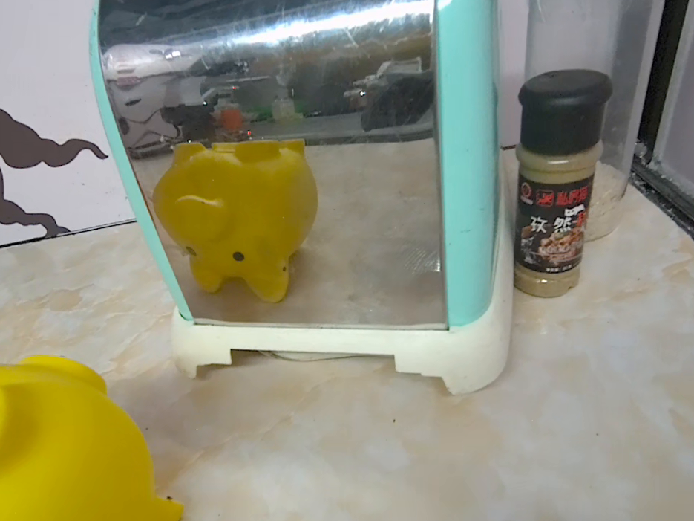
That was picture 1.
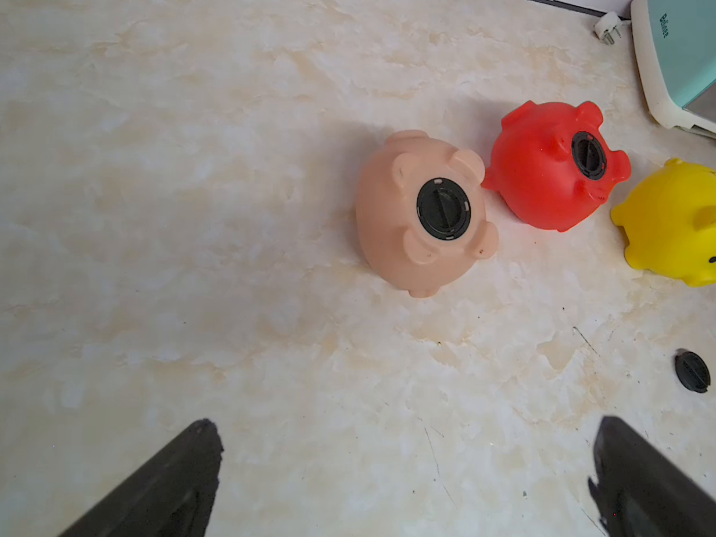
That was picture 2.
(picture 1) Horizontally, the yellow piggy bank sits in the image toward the left.
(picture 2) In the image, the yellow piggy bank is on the right.
